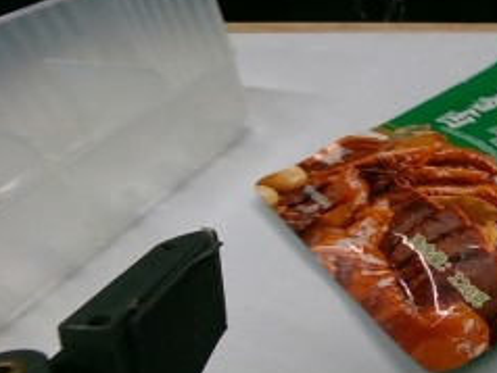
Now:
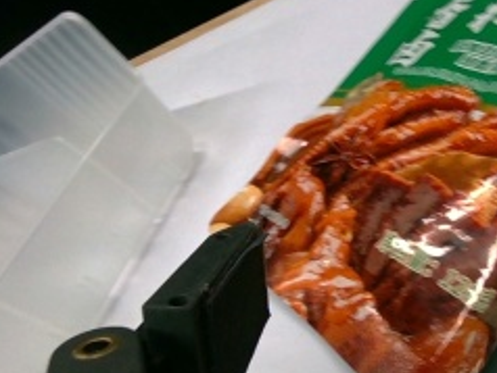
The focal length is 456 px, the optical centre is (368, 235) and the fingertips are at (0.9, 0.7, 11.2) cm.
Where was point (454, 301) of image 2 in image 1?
[456, 292]
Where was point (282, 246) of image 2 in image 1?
[321, 220]
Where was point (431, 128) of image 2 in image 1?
[463, 176]
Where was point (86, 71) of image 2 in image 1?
[184, 27]
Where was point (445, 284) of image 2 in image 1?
[453, 280]
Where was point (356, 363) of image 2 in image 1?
[373, 313]
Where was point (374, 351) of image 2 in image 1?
[389, 309]
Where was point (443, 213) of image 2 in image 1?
[461, 235]
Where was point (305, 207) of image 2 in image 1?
[349, 198]
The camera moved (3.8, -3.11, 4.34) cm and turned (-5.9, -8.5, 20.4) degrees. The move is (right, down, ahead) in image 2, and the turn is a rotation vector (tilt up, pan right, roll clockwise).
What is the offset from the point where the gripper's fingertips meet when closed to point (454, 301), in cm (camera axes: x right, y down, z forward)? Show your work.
Match in image 1: (456, 292)
Lens distortion: small
With the camera's turn undone = (456, 292) rotated by (5.9, 8.5, -20.4) degrees = (534, 199)
Shift in y = 199 - 301 = -102 px
Pixels from centre = 199 - 235 = -36 px
Depth = (focal length · move down - pixels from centre · move ahead) / shift = (456 · (-3.11) - (-36) · 4.34) / (-102) = (-1418.16 - (-156.24)) / (-102) = -1261.92 / (-102) = 12.4 cm
Right of the camera = (x - centre x) · depth / focal length = (454 - 368) · 12.4 / 456 = 2.3 cm
Down from the camera = (y - centre y) · depth / focal length = (301 - 235) · 12.4 / 456 = 1.8 cm
Offset = (right, down, depth) - fingertips = (2.3, 1.8, 12.4) - (0.9, 0.7, 11.2) = (1.4, 1.1, 1.2) cm
Between the fingers? maybe
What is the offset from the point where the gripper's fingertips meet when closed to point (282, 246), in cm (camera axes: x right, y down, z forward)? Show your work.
Match in image 1: (321, 220)
Lens distortion: small
With the camera's turn undone = (321, 220) rotated by (5.9, 8.5, -20.4) degrees = (377, 179)
Shift in x = 377 - 282 = 95 px
Pixels from centre = 377 - 368 = 9 px
Depth = (focal length · move right - pixels from centre · move ahead) / shift = (456 · 3.8 - 9 · 4.34) / 95 = (1732.8 - 39.06) / 95 = 1693.74 / 95 = 17.8 cm
Right of the camera = (x - centre x) · depth / focal length = (282 - 368) · 17.8 / 456 = -3.4 cm
Down from the camera = (y - centre y) · depth / focal length = (246 - 235) · 17.8 / 456 = 0.4 cm
Offset = (right, down, depth) - fingertips = (-3.4, 0.4, 17.8) - (0.9, 0.7, 11.2) = (-4.3, -0.3, 6.6) cm
Between the fingers? no
